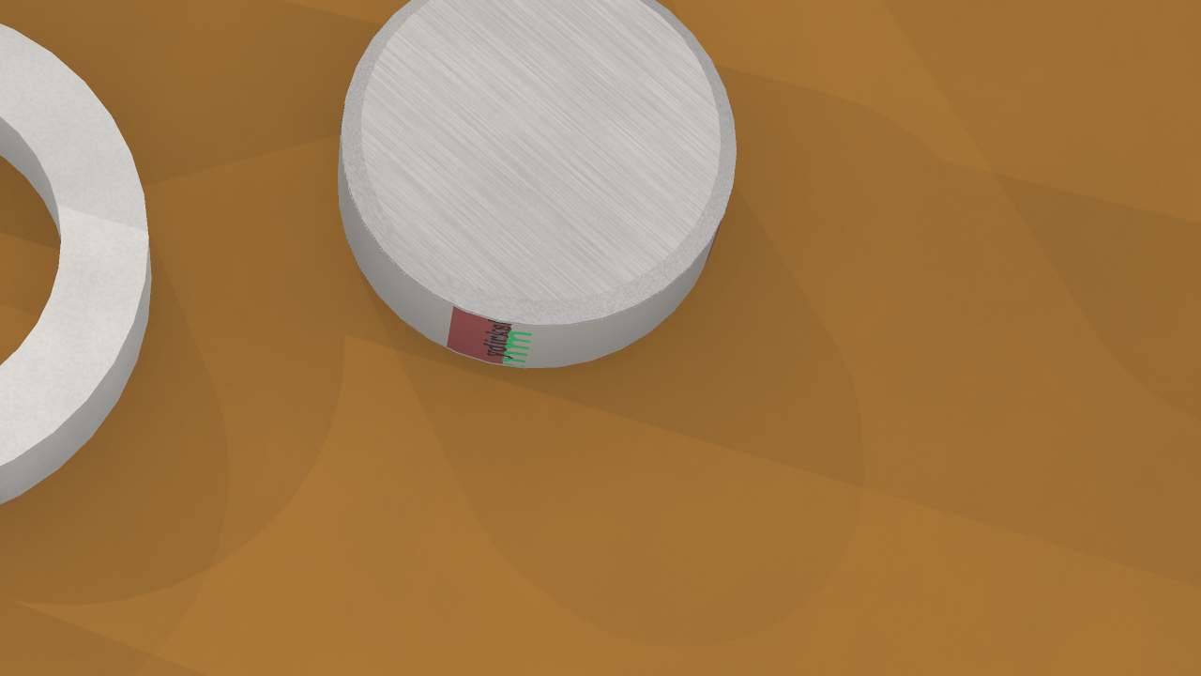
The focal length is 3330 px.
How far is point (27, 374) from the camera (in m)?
0.690
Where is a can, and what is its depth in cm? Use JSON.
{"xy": [534, 173], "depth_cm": 70.5}
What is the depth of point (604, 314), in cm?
69.9
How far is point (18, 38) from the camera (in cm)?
71.6
